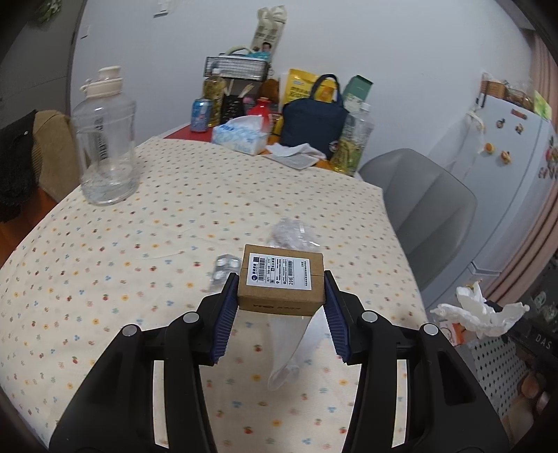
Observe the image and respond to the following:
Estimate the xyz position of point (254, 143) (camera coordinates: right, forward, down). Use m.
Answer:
(-0.064, 0.529, -0.208)

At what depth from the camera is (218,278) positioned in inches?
8.20

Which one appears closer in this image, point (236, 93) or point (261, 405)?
point (261, 405)

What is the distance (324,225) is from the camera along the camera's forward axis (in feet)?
1.248

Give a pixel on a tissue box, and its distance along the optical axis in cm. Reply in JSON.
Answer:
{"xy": [241, 134], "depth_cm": 53.0}

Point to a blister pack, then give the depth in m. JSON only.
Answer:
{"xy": [225, 265], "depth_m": 0.222}

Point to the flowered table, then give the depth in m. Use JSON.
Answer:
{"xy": [140, 244], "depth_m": 0.245}

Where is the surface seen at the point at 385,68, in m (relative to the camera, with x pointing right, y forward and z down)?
(0.508, 0.726, -0.736)

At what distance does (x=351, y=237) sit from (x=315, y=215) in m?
0.080

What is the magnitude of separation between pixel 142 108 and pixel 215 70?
58.6cm

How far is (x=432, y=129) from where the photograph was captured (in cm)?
86.2

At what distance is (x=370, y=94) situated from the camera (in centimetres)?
82.2

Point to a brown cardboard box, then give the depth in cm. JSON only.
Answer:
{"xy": [281, 282], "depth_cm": 10.7}

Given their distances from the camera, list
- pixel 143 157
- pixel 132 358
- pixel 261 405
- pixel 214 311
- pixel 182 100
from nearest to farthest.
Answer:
1. pixel 132 358
2. pixel 214 311
3. pixel 261 405
4. pixel 143 157
5. pixel 182 100

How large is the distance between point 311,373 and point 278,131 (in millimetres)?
754

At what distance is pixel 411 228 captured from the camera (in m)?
0.642

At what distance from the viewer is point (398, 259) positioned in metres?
0.357

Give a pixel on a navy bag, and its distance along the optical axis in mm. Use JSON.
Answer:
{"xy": [312, 125], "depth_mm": 629}

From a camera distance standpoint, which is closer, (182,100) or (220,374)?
(220,374)

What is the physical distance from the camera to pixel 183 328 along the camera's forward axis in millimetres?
67

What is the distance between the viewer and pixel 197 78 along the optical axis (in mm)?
815

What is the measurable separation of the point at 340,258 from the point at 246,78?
787 millimetres

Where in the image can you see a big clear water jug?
(105,150)
